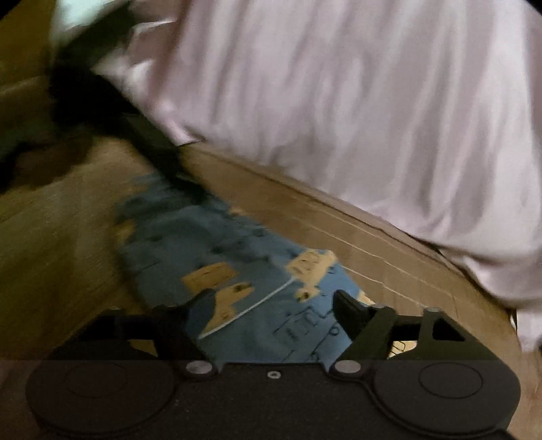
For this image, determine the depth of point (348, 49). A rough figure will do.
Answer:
Maybe 35 cm.
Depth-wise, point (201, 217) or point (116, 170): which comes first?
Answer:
Point (201, 217) is the nearer one.
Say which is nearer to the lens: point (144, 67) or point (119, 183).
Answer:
Point (119, 183) sits closer.
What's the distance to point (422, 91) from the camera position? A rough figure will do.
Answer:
About 34 cm from the camera.
